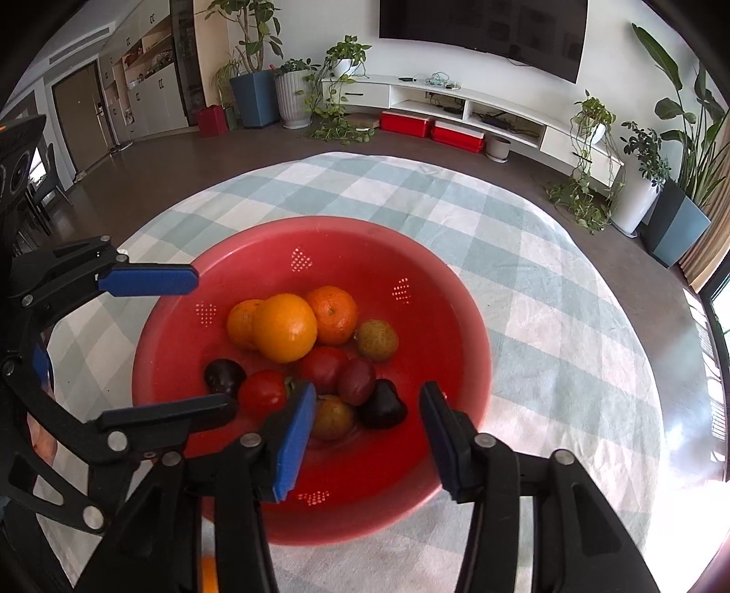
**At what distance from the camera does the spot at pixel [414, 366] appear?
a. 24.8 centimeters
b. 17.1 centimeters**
b

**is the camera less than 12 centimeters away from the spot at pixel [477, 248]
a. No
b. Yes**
a

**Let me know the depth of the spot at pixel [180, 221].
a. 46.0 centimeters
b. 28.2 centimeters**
b

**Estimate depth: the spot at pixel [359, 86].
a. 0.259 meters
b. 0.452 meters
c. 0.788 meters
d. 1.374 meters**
d

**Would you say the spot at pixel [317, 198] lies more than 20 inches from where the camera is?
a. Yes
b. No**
b

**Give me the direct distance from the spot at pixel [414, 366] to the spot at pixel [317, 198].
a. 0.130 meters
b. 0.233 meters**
b

